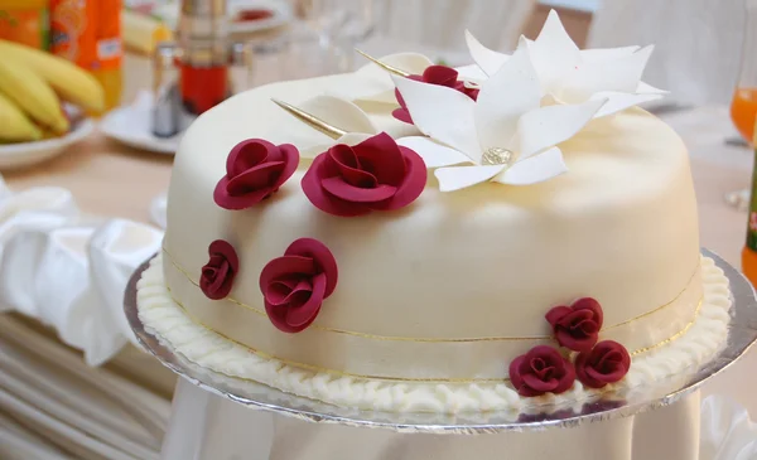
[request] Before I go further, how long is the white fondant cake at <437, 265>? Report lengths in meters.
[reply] 0.302 m
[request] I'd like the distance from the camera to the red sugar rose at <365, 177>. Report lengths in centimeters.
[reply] 74.9 cm
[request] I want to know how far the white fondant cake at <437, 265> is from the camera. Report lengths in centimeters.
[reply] 75.6 cm
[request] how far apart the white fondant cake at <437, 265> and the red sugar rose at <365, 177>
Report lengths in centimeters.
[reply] 5.9 cm
